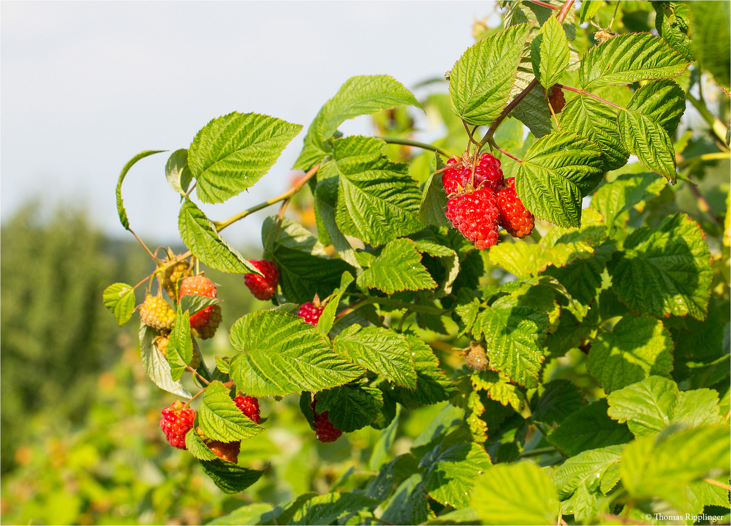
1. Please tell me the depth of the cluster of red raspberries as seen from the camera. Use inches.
15.3 inches.
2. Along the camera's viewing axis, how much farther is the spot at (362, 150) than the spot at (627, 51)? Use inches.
2.7 inches.
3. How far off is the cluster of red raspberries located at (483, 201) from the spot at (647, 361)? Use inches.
7.4 inches.
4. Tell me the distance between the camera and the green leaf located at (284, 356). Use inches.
16.4 inches.
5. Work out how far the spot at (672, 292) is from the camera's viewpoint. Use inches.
19.3 inches.
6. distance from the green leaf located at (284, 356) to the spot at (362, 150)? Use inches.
5.6 inches.
